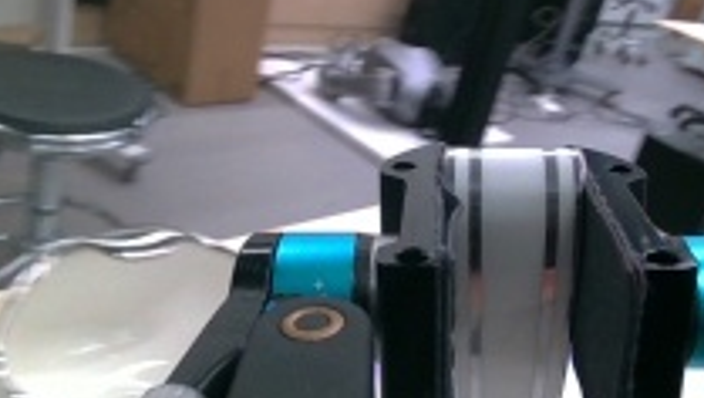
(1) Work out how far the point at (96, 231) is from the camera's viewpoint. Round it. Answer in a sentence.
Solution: The range from the camera to the point at (96, 231) is 1.6m.
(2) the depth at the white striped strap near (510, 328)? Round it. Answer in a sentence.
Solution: The z-distance from the camera to the white striped strap near (510, 328) is 0.1m.
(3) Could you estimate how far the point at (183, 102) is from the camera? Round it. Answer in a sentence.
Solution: The range from the camera to the point at (183, 102) is 2.4m.
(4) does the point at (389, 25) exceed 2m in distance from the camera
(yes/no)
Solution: yes
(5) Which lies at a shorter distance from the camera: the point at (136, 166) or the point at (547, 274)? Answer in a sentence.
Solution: Comparing how far the point at (136, 166) and the point at (547, 274) are from the camera, the nearer is the point at (547, 274).
